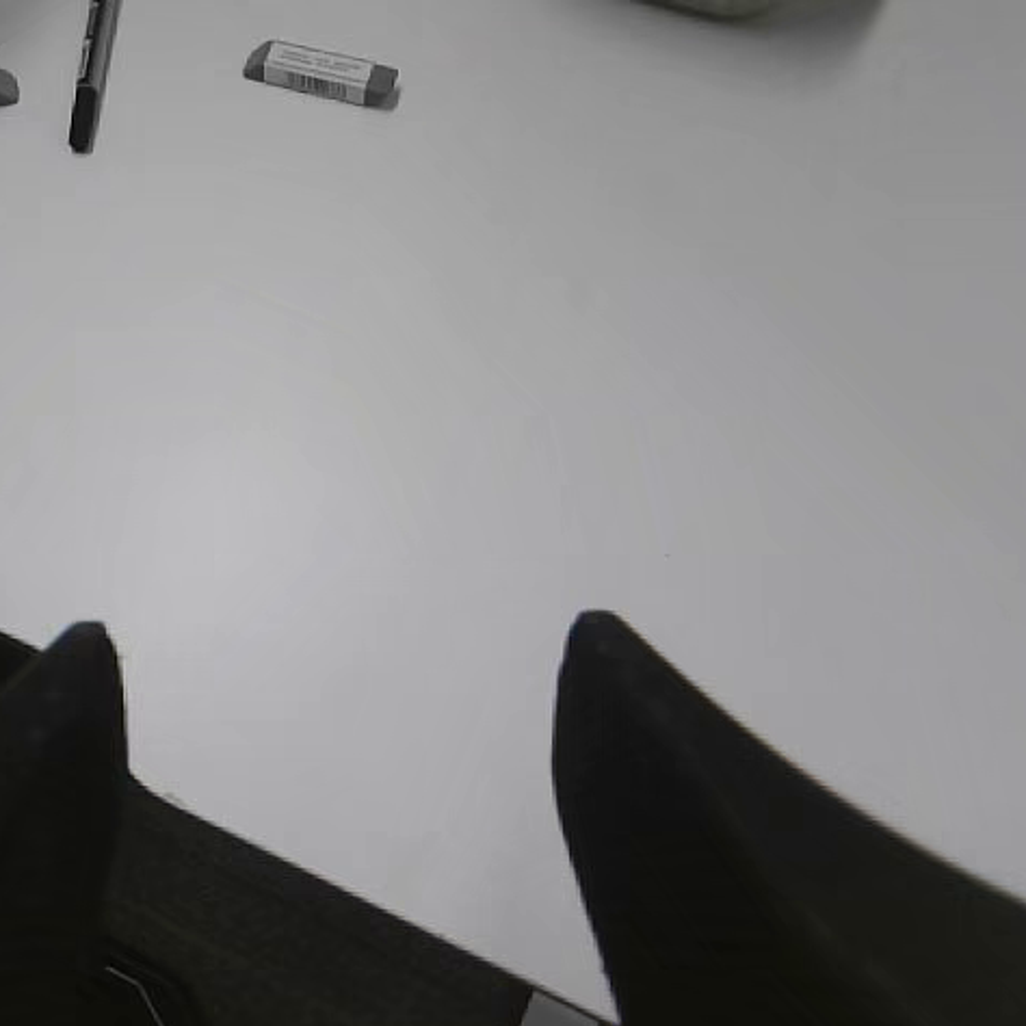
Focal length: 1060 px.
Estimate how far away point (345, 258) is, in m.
0.409
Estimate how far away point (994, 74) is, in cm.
45.6
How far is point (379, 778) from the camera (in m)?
0.324
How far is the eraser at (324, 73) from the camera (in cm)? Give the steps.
Actual size ≈ 6.2 cm
Opposite edges: (249, 57), (393, 89)
Apparent size = √((393 − 249)² + (89 − 57)²) = 148 px
Distance from the camera = focal length × actual size / apparent size = 1060 × 6.2 / 148 = 44.4 cm
